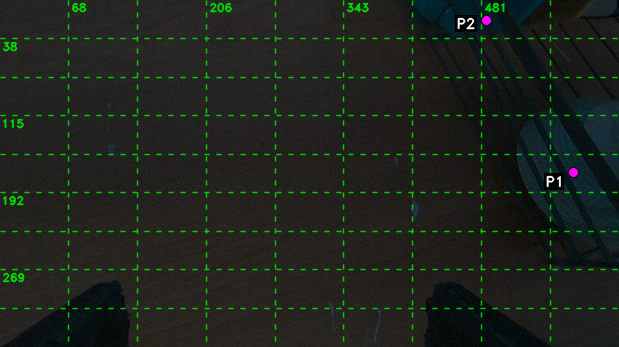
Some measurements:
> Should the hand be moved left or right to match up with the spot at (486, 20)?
right
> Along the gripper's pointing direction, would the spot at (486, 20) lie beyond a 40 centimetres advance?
no
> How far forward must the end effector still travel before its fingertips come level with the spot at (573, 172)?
18.9 centimetres
